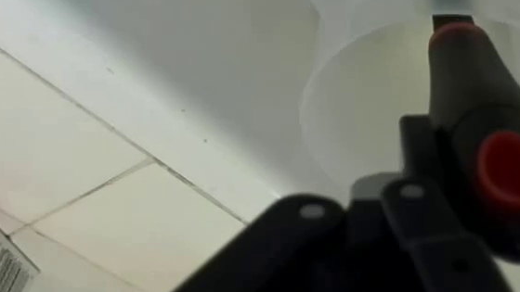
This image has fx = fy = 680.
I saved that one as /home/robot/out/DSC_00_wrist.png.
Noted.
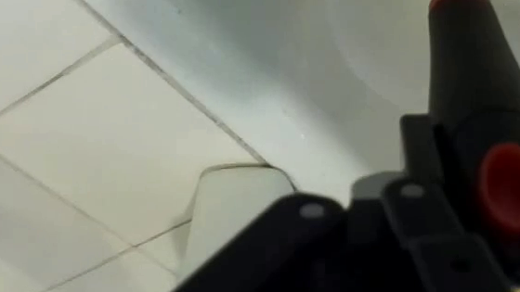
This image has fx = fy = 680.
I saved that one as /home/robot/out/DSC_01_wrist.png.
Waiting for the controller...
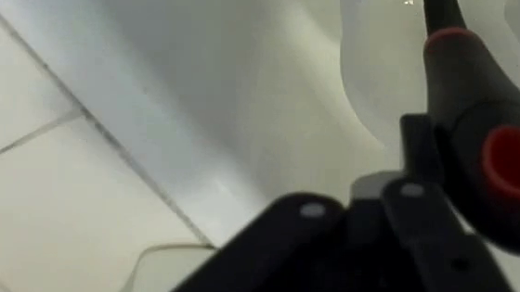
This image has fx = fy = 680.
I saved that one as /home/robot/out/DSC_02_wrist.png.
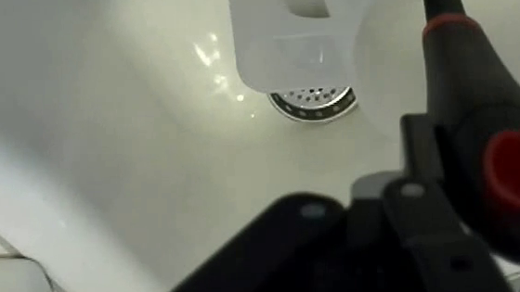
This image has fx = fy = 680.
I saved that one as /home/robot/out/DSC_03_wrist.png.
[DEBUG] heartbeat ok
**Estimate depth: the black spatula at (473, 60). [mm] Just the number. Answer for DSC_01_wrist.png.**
173

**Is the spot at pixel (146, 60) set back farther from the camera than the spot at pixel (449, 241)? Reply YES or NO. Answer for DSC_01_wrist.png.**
YES

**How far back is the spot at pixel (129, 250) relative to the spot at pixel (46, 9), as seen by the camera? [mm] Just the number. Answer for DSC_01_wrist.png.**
120

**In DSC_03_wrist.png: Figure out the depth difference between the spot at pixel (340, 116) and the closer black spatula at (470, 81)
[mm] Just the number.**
359

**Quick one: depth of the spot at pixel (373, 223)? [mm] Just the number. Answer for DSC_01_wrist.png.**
124

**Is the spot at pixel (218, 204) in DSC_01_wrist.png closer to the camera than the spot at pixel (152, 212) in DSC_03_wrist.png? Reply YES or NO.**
YES

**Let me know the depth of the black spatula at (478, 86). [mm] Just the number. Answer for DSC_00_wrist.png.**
170

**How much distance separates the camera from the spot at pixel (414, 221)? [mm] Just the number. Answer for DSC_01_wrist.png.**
115

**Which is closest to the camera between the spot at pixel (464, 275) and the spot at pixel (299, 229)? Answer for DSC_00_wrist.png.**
spot at pixel (464, 275)

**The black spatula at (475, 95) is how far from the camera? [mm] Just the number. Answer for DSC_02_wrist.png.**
160

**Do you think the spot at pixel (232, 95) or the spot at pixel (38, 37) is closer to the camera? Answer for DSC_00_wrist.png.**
spot at pixel (38, 37)

